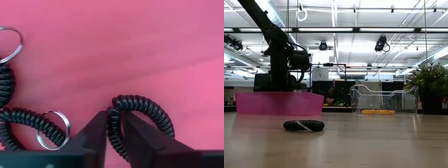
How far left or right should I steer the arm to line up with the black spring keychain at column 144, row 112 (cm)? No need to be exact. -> Something like 2 cm right.
